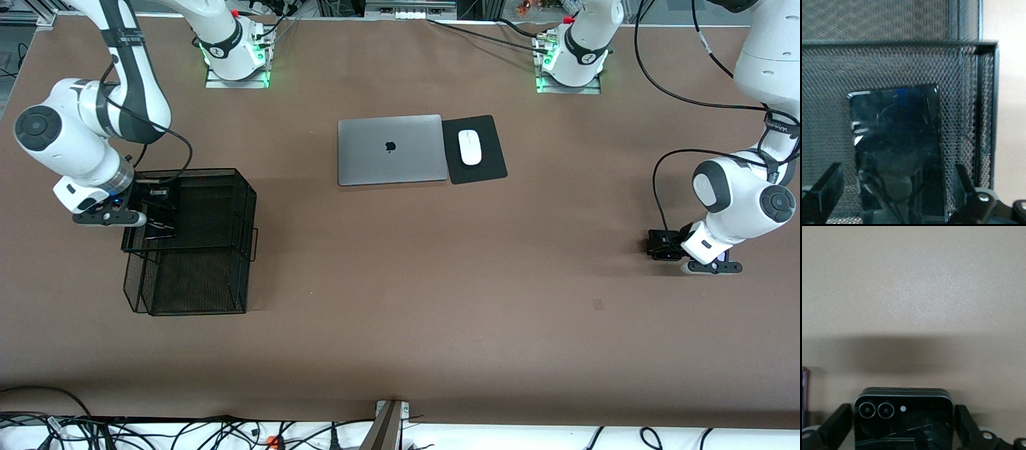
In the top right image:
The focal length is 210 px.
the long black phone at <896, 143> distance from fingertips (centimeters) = 2.3
